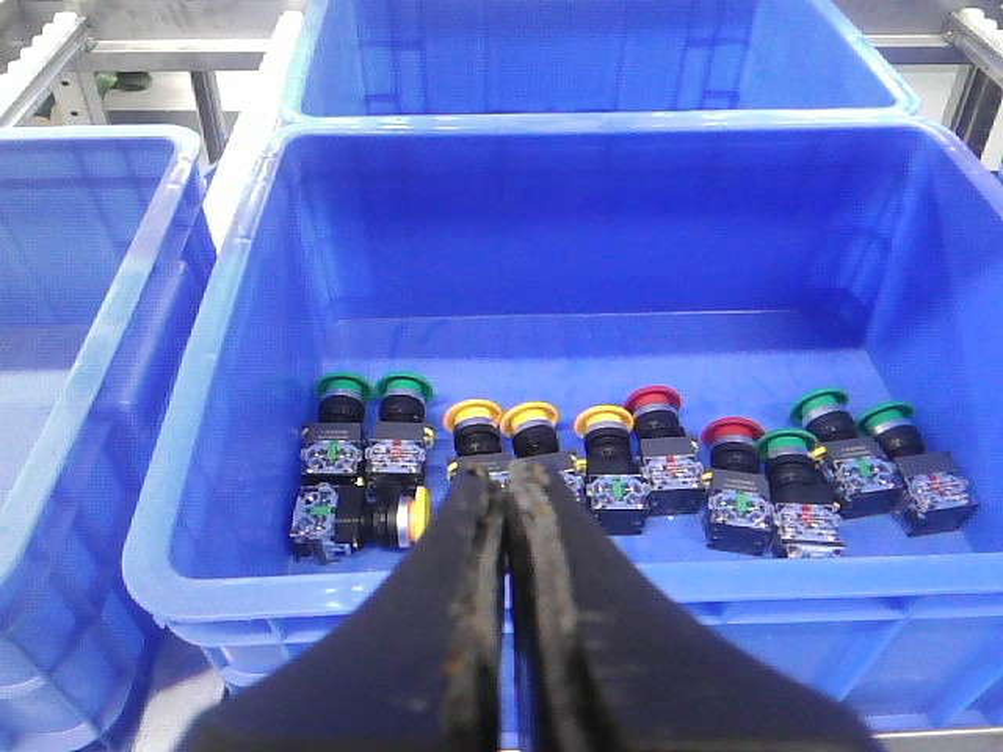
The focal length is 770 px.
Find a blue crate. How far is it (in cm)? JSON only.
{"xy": [370, 55], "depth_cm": 76.9}
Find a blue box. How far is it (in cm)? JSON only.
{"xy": [746, 265], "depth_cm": 56.7}
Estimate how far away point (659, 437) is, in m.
0.481
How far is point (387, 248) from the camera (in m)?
0.540
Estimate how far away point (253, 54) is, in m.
1.062
